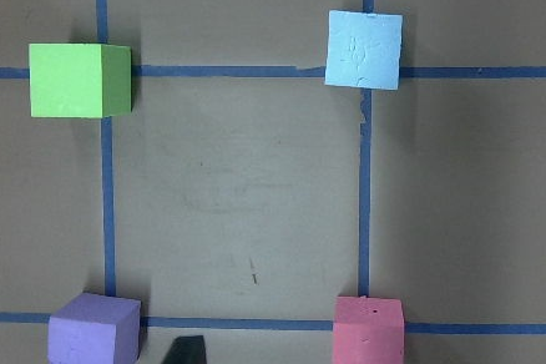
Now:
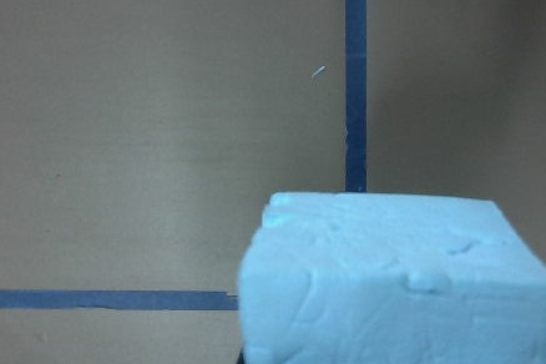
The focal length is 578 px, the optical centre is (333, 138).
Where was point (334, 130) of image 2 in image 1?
out of view
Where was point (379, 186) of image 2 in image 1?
[381, 6]
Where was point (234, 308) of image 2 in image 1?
[300, 76]
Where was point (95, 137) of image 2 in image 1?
out of view
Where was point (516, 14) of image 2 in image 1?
out of view
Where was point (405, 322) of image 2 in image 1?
moved
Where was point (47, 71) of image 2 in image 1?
out of view
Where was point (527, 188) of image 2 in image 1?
[462, 7]
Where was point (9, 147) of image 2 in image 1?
out of view
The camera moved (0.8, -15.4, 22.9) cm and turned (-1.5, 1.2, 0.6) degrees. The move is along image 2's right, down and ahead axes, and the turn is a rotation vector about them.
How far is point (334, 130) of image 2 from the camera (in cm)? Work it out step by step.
Same point in image 1: out of view, so can't triangulate
Estimated depth ≈ 27.7 cm
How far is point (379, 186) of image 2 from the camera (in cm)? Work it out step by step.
Same point in image 1: (381, 6)
Lens distortion: small
Without the rotation = (381, 6) rotated by (1.5, -1.2, -0.6) degrees = (368, -10)
Shift in y = -10 - 186 = -196 px
Pixels from centre = -10 - 138 = -148 px
Depth = (focal length · move down - pixels from centre · move ahead) / shift = (578 · (-15.4) - (-148) · 22.9) / (-196) = (-8901.2 - (-3389.2)) / (-196) = -5512 / (-196) = 28.1 cm
